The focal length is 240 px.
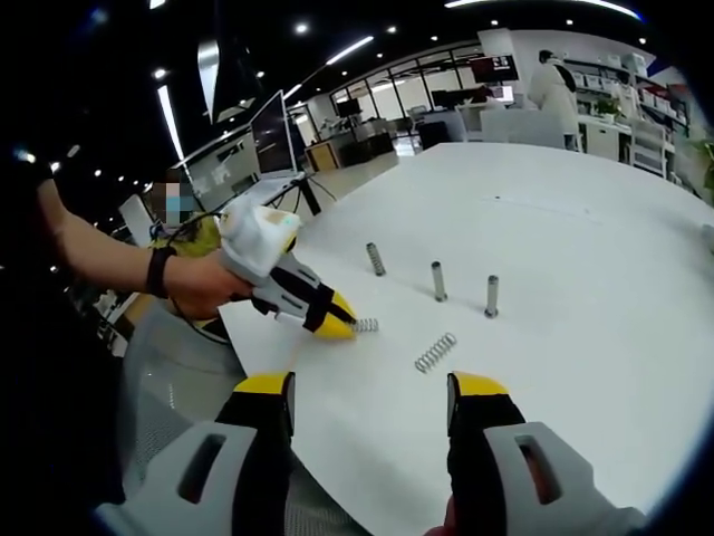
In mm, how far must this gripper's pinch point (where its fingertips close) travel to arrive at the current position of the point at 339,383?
151

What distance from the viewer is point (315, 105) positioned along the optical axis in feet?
16.258

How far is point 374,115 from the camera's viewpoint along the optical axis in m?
5.029

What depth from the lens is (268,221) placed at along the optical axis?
8.22 inches

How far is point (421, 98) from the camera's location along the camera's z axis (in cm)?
446.7

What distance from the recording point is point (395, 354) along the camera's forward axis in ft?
0.866

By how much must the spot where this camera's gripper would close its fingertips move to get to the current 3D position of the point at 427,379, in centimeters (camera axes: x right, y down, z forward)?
(6.0, 5.0, 10.0)

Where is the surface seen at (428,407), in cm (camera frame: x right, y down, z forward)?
(6.1, 13.2, 20.1)

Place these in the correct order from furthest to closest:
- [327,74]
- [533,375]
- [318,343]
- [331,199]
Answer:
[327,74] → [331,199] → [318,343] → [533,375]

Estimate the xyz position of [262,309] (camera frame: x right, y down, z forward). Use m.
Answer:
(-0.119, 0.042, 0.249)

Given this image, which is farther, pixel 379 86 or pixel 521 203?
pixel 379 86

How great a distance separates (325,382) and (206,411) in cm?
19.3

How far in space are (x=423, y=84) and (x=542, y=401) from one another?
6269mm

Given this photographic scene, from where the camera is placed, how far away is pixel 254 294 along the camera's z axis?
23.1cm

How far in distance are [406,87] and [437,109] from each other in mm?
1180

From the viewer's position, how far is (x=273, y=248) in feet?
0.692

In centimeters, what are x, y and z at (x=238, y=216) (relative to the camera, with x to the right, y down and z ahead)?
(-11.4, -5.0, 18.3)

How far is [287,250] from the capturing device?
0.785ft

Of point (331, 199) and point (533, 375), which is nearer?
point (533, 375)

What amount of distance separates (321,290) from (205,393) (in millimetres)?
253

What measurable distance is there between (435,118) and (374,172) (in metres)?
1.815

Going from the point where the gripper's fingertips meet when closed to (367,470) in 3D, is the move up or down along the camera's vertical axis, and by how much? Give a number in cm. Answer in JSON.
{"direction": "down", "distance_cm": 12.5}

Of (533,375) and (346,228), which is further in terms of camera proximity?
(346,228)

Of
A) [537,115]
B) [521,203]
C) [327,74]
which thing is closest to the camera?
[521,203]

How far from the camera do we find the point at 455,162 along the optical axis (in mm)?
741

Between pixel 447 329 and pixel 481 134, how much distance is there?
2.272 metres

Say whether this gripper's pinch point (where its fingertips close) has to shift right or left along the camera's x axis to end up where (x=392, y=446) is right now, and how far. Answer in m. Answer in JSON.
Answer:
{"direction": "right", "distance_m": 0.020}
